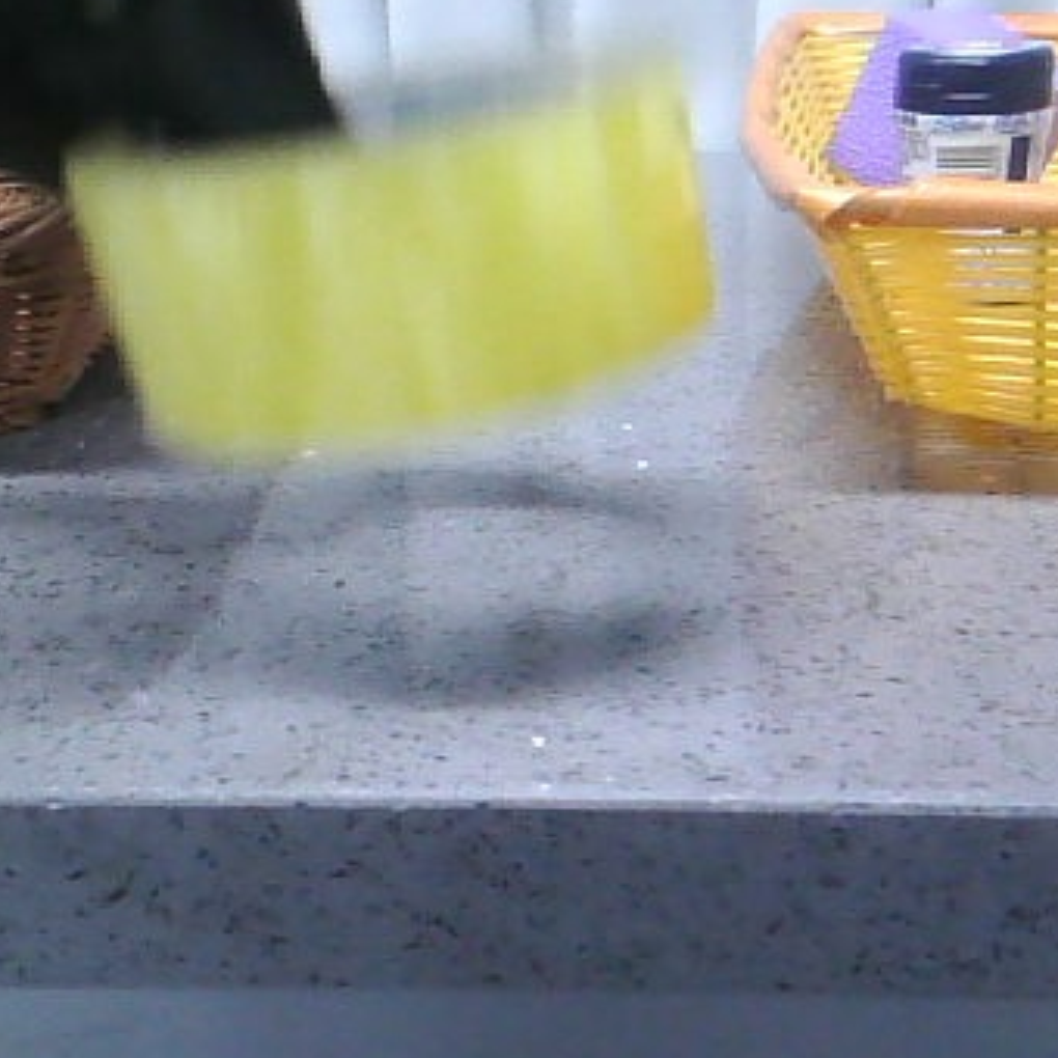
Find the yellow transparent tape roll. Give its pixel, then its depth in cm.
(337, 290), 23.2 cm
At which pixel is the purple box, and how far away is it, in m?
(866, 150), 0.580 m
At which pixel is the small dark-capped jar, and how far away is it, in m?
(978, 113), 0.470 m
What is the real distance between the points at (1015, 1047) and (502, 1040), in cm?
9.9
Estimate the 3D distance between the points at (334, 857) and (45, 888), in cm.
5.0
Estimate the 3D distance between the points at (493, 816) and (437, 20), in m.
0.65
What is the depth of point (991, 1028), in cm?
29.3
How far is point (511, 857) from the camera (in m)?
0.26
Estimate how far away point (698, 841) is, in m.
0.25
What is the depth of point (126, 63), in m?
0.24
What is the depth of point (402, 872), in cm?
25.6
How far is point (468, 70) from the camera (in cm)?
81.5
